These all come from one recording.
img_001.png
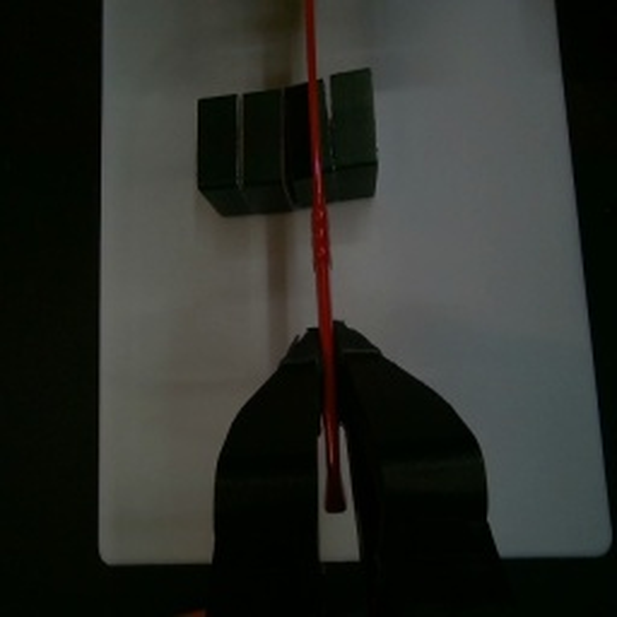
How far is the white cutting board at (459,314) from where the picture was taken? approximately 7.0 inches
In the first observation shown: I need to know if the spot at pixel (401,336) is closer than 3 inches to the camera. nope
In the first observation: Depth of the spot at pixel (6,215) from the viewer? approximately 8.0 inches
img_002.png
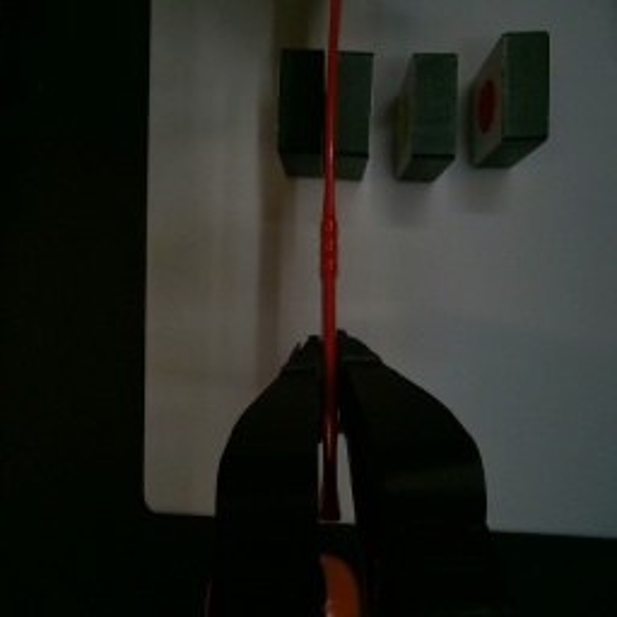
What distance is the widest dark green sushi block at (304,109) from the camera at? approximately 5.9 inches
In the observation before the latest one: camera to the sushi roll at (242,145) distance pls approximately 6.3 inches
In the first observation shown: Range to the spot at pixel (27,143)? approximately 8.0 inches
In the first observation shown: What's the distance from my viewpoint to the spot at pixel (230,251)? approximately 7.5 inches
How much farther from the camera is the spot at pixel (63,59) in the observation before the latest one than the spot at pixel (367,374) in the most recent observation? 4.1 inches
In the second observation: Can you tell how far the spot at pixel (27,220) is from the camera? approximately 7.6 inches
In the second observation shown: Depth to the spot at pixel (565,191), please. approximately 7.0 inches
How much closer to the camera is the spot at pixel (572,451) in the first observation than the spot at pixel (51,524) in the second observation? 1.1 inches
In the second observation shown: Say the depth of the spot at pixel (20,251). approximately 7.6 inches
